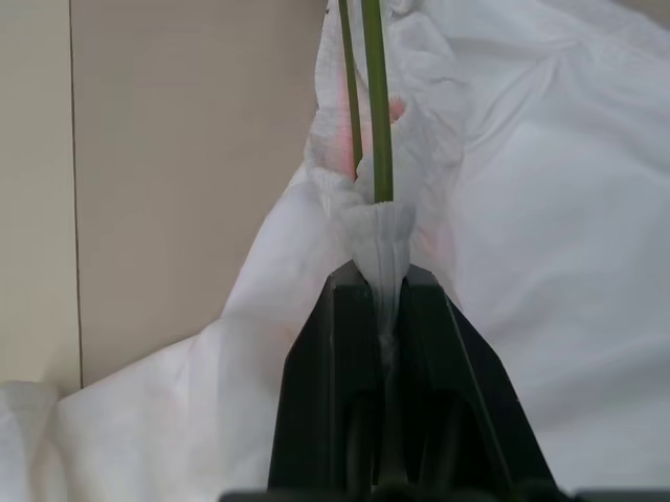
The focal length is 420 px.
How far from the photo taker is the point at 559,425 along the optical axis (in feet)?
0.572

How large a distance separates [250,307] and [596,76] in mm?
203

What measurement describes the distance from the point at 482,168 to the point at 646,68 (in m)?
0.091

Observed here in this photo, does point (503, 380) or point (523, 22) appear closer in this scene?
point (503, 380)

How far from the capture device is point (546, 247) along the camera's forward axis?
0.193 meters

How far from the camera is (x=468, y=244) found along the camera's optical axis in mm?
197

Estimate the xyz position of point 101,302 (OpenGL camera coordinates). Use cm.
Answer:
(-12.5, -2.7, -22.0)

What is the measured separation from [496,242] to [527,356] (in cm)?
5.4

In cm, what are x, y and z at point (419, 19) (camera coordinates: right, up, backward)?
(4.0, 11.2, -19.6)

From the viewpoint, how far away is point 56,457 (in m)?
0.195

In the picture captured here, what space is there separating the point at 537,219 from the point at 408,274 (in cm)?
14.7

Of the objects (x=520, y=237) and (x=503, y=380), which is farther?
(x=520, y=237)

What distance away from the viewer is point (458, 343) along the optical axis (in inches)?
2.57

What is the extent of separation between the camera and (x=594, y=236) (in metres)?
0.191

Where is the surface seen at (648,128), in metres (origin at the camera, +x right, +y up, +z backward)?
(0.148, 0.059, -0.193)

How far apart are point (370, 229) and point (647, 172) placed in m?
0.183

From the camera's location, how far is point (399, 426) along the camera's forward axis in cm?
7.1

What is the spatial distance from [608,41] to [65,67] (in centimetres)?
32.7

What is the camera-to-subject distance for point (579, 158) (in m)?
0.198

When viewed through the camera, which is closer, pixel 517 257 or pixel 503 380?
pixel 503 380

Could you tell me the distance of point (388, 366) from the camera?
0.240 ft
